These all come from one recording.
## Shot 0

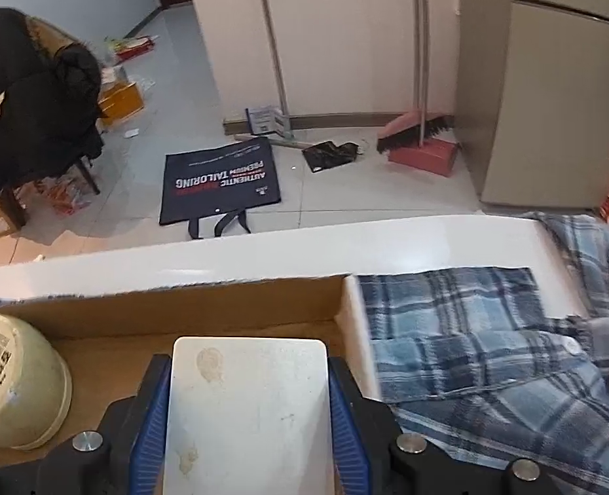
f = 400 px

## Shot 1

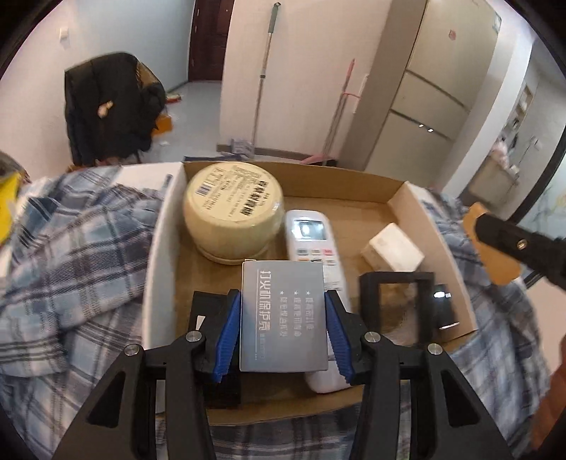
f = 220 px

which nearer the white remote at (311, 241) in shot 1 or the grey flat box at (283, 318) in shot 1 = the grey flat box
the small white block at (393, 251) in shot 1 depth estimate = 174 millimeters
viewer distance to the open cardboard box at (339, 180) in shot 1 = 206 millimeters
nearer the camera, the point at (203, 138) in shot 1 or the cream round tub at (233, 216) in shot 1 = the cream round tub at (233, 216) in shot 1
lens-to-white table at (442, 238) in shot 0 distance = 252 millimeters
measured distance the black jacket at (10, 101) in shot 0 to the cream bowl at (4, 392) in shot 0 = 1213 millimeters
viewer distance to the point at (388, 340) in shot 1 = 71 millimeters
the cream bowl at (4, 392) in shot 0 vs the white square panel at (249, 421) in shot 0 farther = the cream bowl
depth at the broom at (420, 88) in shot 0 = 1204 millimeters
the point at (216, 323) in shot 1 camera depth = 84 millimeters
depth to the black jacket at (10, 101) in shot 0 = 935 millimeters
